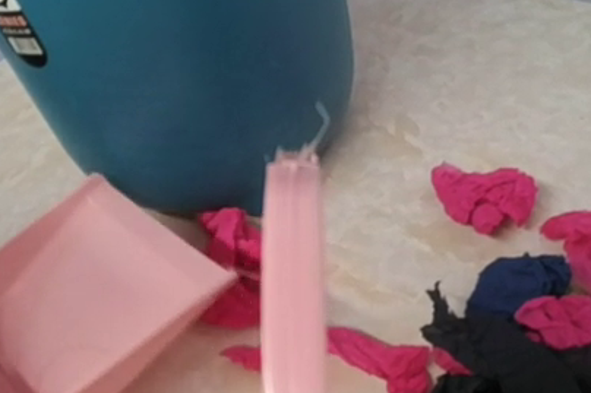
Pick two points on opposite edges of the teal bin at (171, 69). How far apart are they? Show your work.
Physical size: about 19.8 cm
Edge pixels: (24, 85), (350, 85)
Size in the image = 350 - 24 = 326 px
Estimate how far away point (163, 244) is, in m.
0.394
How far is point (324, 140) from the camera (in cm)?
46.6
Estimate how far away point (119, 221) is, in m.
0.417
